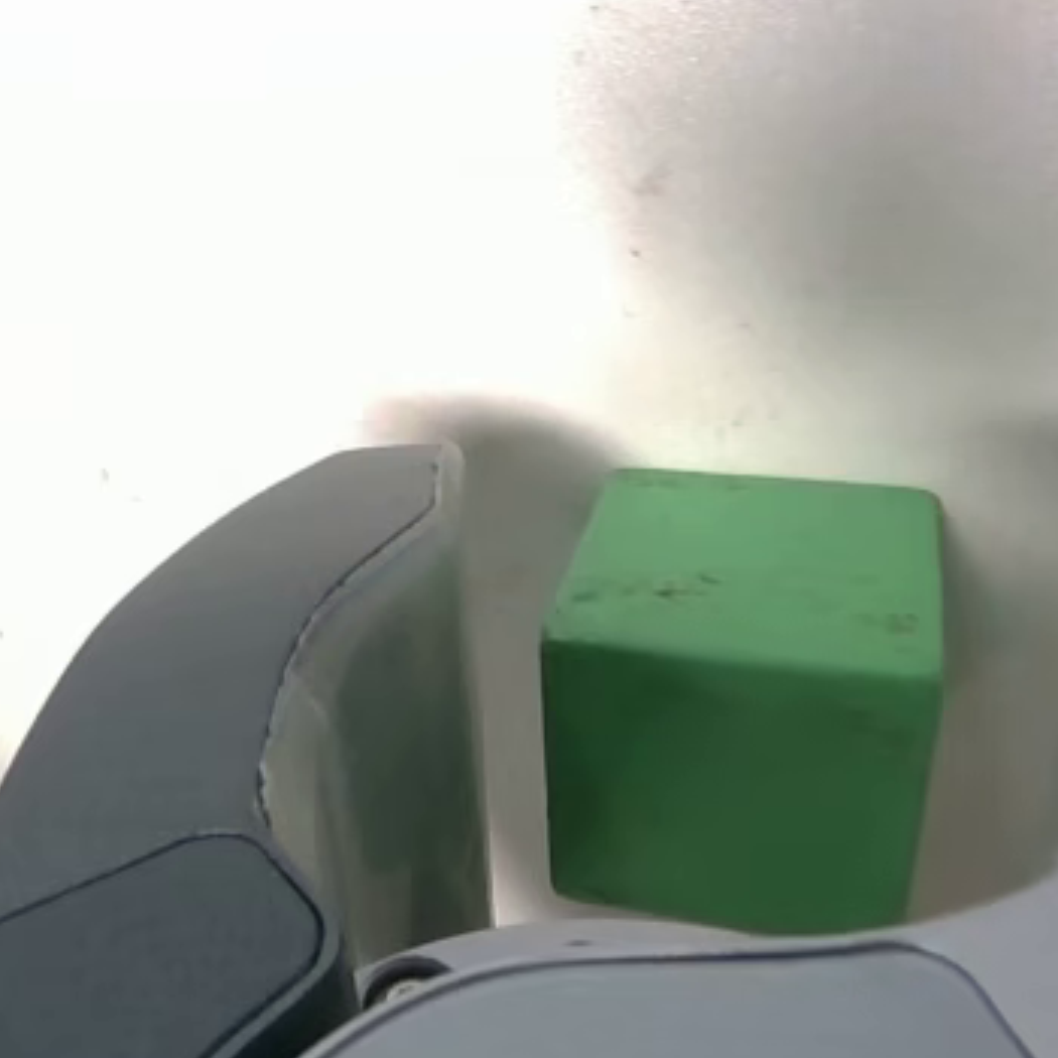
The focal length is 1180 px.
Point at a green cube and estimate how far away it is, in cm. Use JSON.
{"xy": [745, 702], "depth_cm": 12.0}
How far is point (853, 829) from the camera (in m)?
0.12
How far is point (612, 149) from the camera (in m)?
0.14
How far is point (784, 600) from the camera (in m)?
0.13
